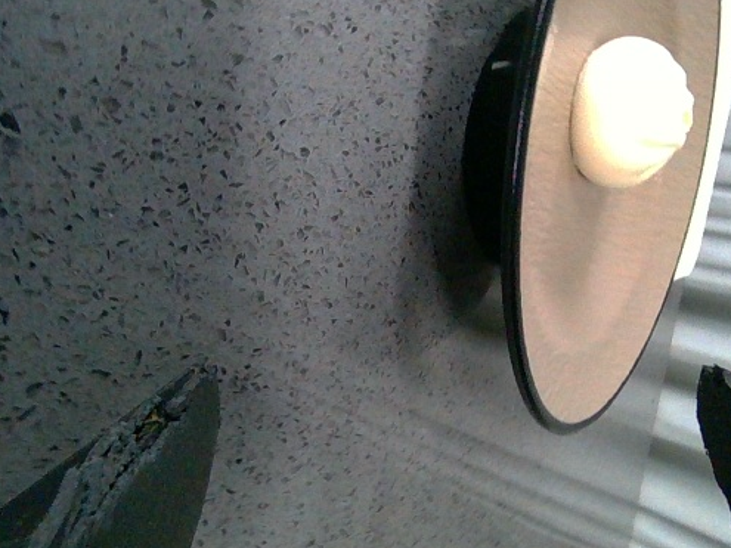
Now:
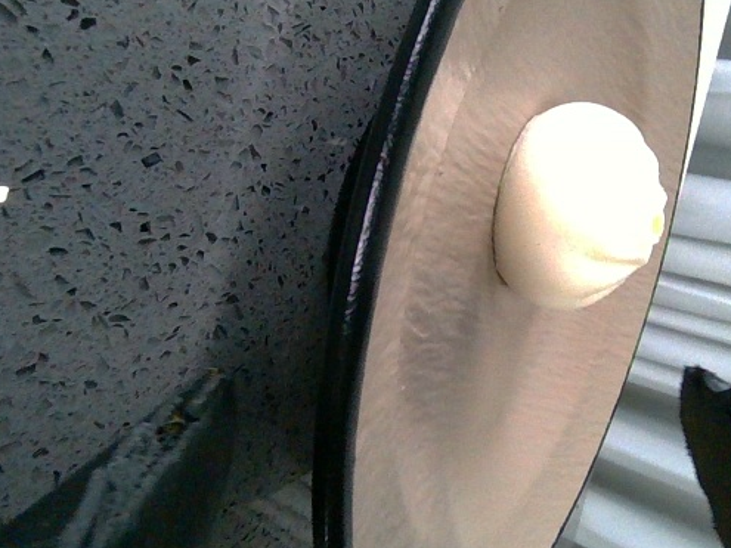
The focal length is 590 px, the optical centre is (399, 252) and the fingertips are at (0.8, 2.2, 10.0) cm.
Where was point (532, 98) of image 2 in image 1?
[590, 38]
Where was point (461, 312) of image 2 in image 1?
[552, 191]
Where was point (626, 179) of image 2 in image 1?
[661, 87]
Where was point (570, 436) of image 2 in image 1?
[639, 296]
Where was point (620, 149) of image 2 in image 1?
[655, 67]
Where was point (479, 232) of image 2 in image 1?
[561, 135]
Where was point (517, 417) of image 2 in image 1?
[596, 278]
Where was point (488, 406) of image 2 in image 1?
[577, 264]
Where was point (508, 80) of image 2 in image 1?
[573, 28]
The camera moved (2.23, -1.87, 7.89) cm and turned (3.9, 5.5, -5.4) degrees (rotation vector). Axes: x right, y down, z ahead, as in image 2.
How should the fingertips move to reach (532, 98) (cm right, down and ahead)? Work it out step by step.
In image 1: (590, 38)
Lens distortion: small, but the point shifts too little to triangulate reliably
Depth ~ 16.5 cm
Right of the camera = (x - centre x) * depth / focal length = (532 - 399) * 16.5 / 590 = 3.7 cm
Down from the camera = (y - centre y) * depth / focal length = (98 - 252) * 16.5 / 590 = -4.3 cm
Offset = (right, down, depth) - fingertips = (3.7, -4.3, 16.5) - (0.8, 2.2, 10.0) = (2.9, -6.5, 6.5) cm
Between the fingers? no
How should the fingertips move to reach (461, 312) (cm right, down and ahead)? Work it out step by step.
In image 1: (552, 191)
Lens distortion: small
Without the rotation = (552, 191) rotated by (-3.9, -5.5, 5.4) degrees = (495, 244)
Disparity in y = 244 - 312 = -68 px
Pixels from centre = 244 - 252 = -8 px
Depth = (focal length * move down - pixels from centre * move ahead) / disparity = (590 * (-1.87) - (-8) * 7.89) / (-68) = (-1103.3 - (-63.12)) / (-68) = -1040.18 / (-68) = 15.3 cm
Right of the camera = (x - centre x) * depth / focal length = (461 - 399) * 15.3 / 590 = 1.6 cm
Down from the camera = (y - centre y) * depth / focal length = (312 - 252) * 15.3 / 590 = 1.6 cm
Offset = (right, down, depth) - fingertips = (1.6, 1.6, 15.3) - (0.8, 2.2, 10.0) = (0.8, -0.6, 5.3) cm
Between the fingers? no
